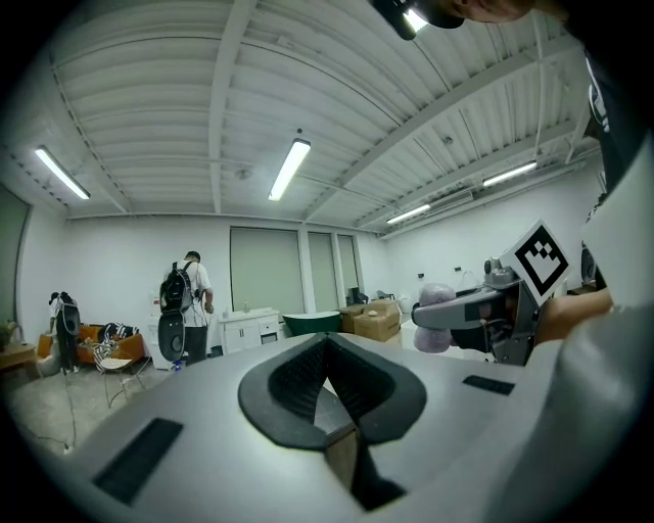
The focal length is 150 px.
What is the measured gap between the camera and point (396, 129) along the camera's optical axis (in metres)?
1.453

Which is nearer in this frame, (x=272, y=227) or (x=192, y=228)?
(x=192, y=228)

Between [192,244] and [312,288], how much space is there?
2708 millimetres

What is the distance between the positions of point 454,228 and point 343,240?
3215mm

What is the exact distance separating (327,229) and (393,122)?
303.3cm

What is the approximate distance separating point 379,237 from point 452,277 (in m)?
2.601

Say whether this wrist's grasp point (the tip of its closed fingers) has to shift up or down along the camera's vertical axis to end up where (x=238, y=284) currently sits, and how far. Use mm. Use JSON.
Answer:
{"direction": "down", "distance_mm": 458}

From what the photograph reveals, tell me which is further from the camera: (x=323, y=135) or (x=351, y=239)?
(x=351, y=239)

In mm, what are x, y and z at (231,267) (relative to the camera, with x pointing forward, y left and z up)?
(2836, 1895, -161)

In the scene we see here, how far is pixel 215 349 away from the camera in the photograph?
6.620 ft

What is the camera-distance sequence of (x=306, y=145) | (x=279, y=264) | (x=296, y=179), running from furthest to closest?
(x=279, y=264) → (x=296, y=179) → (x=306, y=145)

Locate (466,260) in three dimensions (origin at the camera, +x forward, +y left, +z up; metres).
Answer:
(3.258, -3.758, -0.048)

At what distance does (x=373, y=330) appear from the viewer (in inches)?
100.05

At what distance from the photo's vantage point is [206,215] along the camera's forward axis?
8.740 feet

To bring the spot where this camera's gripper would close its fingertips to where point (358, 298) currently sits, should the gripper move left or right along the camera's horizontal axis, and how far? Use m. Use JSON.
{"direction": "right", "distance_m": 0.948}

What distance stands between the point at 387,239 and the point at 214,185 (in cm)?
519.8

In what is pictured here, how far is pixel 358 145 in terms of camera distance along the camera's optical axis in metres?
1.763

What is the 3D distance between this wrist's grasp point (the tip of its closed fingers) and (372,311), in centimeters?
312.3

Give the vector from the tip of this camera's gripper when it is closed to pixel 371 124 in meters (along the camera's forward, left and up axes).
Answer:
(1.310, -0.532, 1.638)

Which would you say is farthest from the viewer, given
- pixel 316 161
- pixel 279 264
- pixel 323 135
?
pixel 279 264

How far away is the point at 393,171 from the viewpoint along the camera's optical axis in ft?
7.606

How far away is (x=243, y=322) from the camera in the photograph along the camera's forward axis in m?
2.234

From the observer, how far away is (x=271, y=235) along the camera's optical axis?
3.432 meters

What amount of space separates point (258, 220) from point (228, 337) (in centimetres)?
245.0

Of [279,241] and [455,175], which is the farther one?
[279,241]

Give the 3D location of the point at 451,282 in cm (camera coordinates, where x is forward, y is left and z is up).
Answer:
(357.1, -350.4, -64.9)

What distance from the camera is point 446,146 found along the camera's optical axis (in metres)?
1.643
